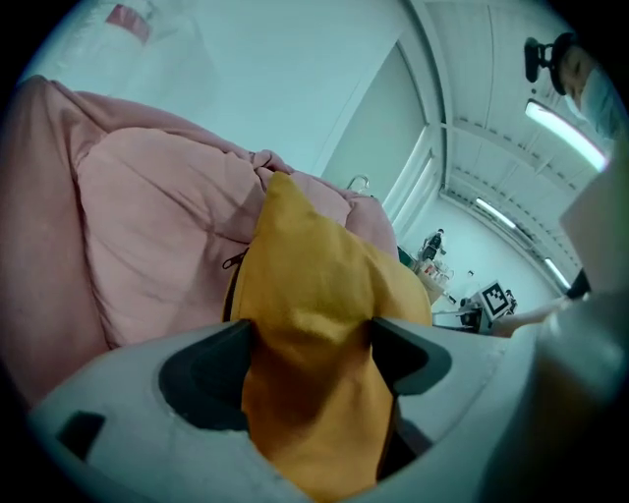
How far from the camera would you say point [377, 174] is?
1575mm

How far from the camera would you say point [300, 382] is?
82mm

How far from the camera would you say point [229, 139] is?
520mm

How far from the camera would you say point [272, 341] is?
91mm

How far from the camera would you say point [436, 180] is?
3072mm

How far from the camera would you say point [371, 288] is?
107mm

